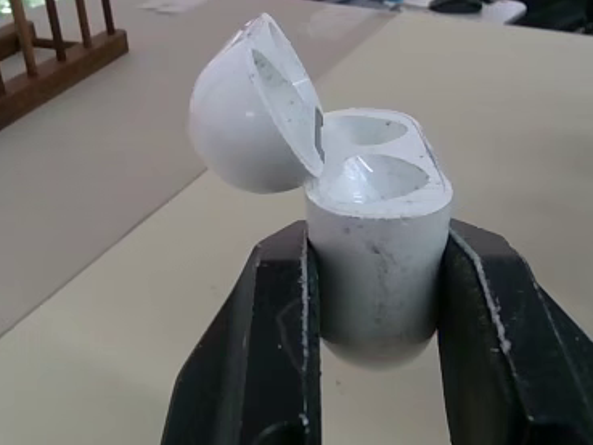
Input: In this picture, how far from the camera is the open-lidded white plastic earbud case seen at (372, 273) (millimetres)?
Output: About 82 millimeters
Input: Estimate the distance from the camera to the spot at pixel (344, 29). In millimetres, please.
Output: About 616 millimeters
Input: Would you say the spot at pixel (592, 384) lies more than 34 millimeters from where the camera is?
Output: Yep
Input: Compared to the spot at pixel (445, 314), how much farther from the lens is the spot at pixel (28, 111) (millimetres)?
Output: About 372 millimeters
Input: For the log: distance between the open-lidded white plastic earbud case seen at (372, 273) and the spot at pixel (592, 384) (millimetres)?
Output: About 29 millimeters
